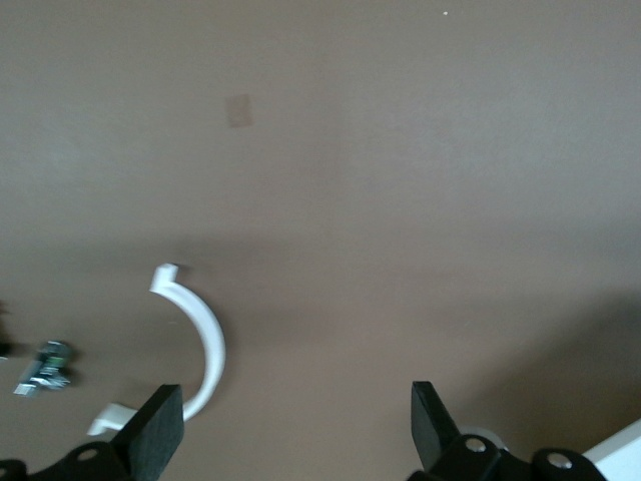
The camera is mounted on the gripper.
the curved white strip z distance from camera	0.401 m.
point (283,69) → point (595,394) length	0.472 m.
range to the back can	Not in the image.
point (454,38) camera range	0.364 m.
